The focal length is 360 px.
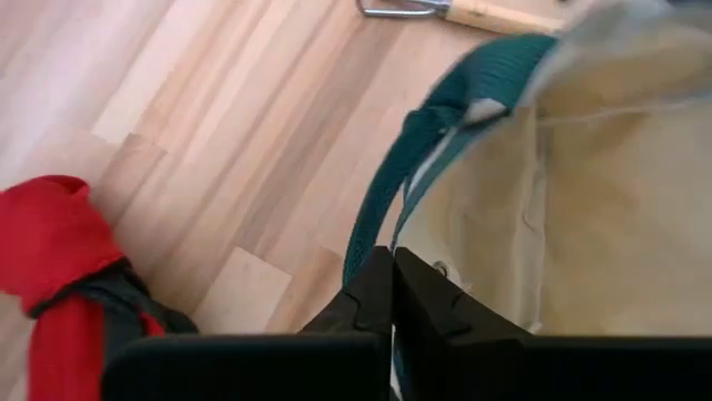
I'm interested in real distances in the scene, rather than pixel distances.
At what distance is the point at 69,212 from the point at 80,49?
121 millimetres

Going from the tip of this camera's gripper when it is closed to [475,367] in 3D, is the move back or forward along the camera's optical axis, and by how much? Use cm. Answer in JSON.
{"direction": "back", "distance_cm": 6.4}

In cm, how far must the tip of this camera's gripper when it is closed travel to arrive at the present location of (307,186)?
13.5

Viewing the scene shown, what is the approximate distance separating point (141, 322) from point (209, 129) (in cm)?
12.0

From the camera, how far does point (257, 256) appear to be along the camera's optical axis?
22.7cm

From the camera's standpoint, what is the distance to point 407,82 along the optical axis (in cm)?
24.6

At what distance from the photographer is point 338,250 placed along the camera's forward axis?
23.1cm

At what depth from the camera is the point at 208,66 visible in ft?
0.77

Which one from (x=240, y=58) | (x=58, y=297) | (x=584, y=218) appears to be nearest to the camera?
(x=58, y=297)

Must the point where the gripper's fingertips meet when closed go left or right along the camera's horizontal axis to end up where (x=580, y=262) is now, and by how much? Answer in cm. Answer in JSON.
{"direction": "right", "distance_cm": 12.2}

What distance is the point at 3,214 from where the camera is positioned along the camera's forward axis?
0.17 metres

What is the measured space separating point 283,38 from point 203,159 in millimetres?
97

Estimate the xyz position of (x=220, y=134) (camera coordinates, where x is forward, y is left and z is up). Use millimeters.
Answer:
(232, 89, 45)

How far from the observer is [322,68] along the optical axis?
0.794ft

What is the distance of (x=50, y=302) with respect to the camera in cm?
17.2

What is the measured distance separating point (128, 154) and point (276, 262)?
116 mm

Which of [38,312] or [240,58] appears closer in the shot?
[38,312]

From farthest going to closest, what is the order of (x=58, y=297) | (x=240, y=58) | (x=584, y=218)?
(x=240, y=58) → (x=584, y=218) → (x=58, y=297)

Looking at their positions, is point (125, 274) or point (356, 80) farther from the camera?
point (356, 80)

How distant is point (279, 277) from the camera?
8.91 inches

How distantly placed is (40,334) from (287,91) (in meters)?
0.19

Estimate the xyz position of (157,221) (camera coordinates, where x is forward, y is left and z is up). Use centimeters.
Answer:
(22.3, 12.6, -1.1)

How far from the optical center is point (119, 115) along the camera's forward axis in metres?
0.23

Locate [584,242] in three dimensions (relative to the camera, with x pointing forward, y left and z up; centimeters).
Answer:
(21.3, -13.4, -2.3)

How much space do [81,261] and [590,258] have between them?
0.896 feet

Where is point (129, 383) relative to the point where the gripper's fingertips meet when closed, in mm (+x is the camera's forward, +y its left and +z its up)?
(-73, 33, 1)
